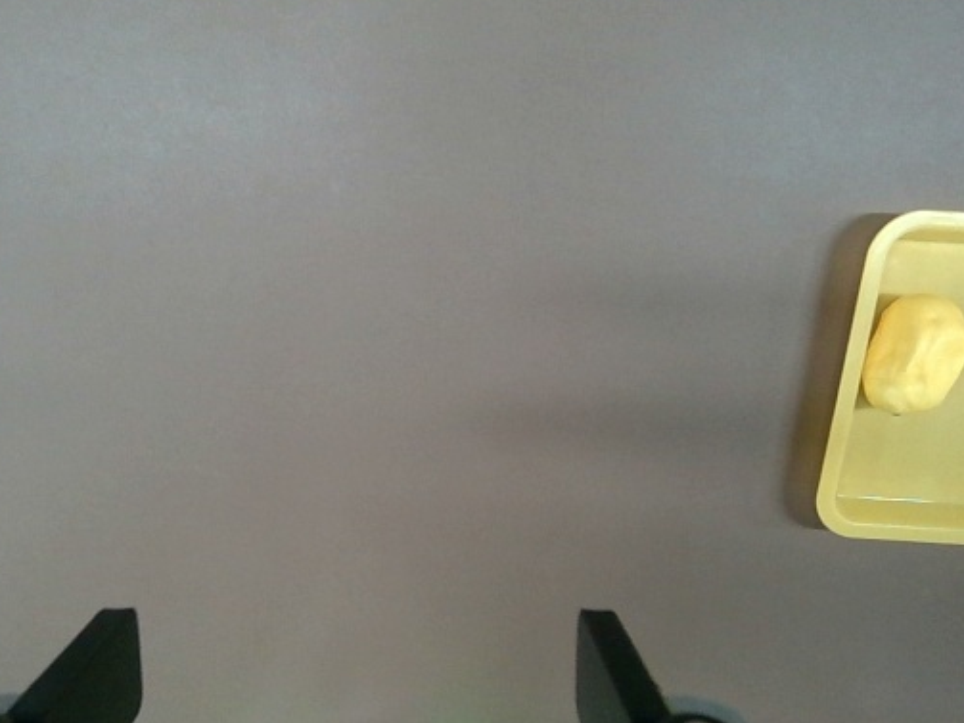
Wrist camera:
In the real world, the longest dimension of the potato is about 9.1cm.
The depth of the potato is 53.3cm.
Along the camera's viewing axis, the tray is 60.4cm out.
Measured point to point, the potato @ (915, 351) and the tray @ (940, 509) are 16.1cm apart.
